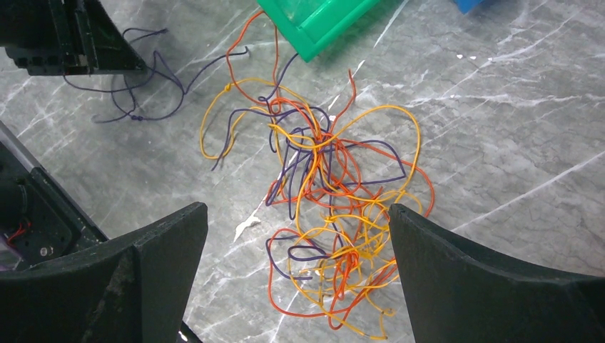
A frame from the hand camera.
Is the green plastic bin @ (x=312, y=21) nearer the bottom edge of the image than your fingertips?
no
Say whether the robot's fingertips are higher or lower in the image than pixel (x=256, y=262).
higher
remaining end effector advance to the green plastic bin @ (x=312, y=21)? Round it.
18 centimetres
